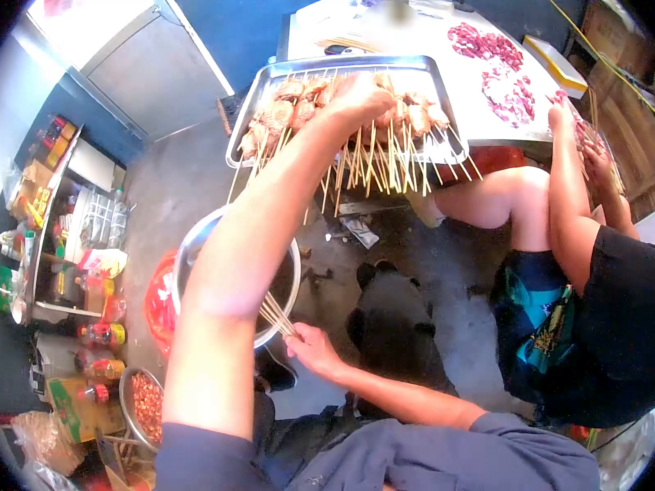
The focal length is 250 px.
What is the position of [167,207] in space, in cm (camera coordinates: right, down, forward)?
(-81.1, -19.7, 108.1)

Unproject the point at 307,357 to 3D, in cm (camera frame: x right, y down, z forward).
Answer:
(-3.2, 18.2, 37.9)

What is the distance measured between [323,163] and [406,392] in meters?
0.35

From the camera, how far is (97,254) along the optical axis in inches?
34.90

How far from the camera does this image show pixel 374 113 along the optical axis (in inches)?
9.91

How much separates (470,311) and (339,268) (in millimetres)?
488

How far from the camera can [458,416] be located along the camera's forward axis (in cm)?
27.8

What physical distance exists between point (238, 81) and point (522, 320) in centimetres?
157.0

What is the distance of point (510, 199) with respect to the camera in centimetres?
36.3

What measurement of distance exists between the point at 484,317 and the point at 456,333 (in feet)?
0.38

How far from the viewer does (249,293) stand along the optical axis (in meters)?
0.19

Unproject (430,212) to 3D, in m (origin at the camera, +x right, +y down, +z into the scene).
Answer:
(0.311, -0.100, 0.711)

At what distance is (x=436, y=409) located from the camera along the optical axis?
0.981 feet

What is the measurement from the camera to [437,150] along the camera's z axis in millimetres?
362

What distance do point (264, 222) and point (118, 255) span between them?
1.35m

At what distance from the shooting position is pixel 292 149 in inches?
8.31

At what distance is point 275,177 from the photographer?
19.8 centimetres
